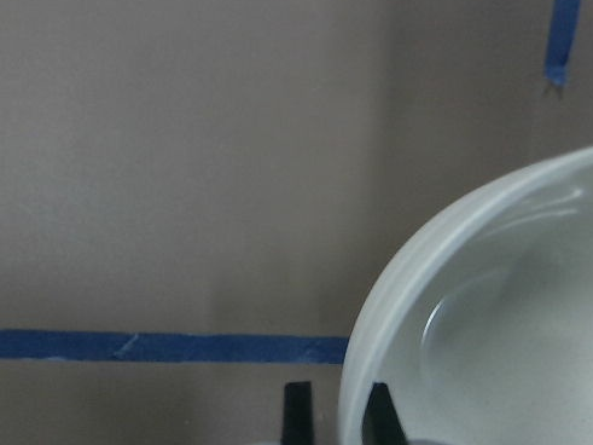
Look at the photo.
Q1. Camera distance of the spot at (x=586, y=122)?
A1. Approx. 0.197 metres.

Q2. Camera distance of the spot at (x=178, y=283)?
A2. Approx. 0.184 metres.

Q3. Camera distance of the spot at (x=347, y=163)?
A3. Approx. 0.186 metres.

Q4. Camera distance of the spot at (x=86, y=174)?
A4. Approx. 0.174 metres.

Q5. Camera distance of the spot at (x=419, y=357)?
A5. Approx. 0.195 metres.

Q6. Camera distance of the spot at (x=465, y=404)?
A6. Approx. 0.199 metres.

